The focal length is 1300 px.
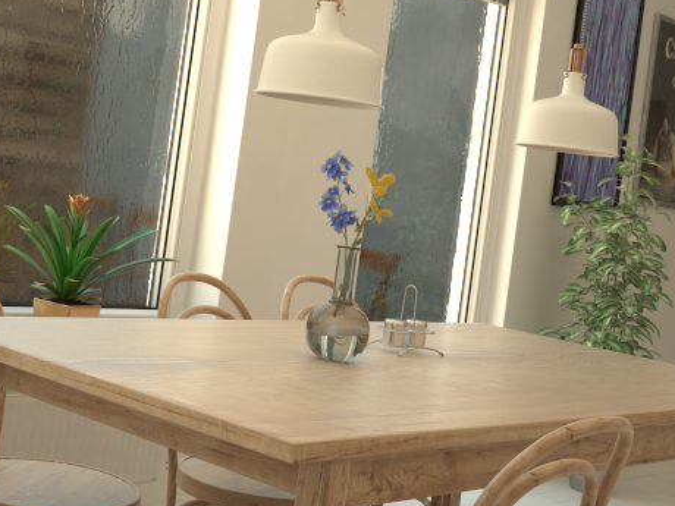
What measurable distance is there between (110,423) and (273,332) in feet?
2.31

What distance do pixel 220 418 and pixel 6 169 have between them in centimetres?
205

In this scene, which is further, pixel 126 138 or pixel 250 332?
pixel 126 138

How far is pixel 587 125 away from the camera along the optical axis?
2.84 metres

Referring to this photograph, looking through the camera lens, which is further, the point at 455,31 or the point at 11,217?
the point at 455,31

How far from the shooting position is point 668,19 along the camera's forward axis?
6058mm

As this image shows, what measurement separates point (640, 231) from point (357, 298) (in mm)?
1233

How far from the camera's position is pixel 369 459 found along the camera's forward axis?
1811 millimetres

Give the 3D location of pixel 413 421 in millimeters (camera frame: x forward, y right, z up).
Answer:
(1930, 107, -242)

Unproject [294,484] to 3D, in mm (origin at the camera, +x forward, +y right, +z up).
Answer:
(1826, -61, -317)

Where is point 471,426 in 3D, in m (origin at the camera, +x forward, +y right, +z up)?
(1.97, 0.19, -0.25)

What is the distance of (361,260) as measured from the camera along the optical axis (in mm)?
4784

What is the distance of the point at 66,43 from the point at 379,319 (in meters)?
1.77

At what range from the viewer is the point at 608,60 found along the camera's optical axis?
5.69 metres

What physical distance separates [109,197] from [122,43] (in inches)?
18.4

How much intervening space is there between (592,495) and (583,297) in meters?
3.97

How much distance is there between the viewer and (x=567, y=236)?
18.6ft

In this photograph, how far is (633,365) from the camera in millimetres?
3094

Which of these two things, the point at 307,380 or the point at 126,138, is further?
the point at 126,138

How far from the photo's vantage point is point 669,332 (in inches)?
257

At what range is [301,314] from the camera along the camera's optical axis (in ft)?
11.2

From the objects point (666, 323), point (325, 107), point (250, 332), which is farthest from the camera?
point (666, 323)

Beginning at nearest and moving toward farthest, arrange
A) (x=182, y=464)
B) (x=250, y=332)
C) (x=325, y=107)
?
(x=250, y=332) < (x=182, y=464) < (x=325, y=107)
